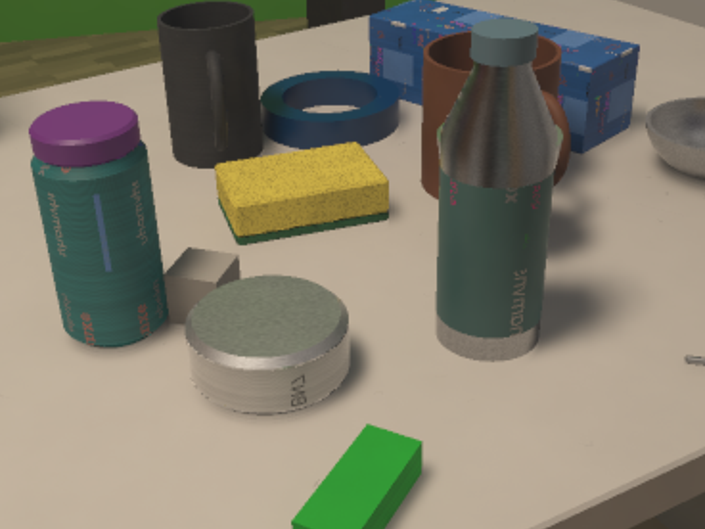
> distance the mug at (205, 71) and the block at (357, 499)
388 mm
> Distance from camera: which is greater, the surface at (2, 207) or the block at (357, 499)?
That's the surface at (2, 207).
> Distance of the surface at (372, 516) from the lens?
Looks like 419 mm.
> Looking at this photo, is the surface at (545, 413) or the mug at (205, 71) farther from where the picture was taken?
The mug at (205, 71) is farther.
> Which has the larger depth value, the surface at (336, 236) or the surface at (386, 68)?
The surface at (386, 68) lies farther out.
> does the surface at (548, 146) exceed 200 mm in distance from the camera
yes
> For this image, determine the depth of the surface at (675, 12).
That's 1100 mm.
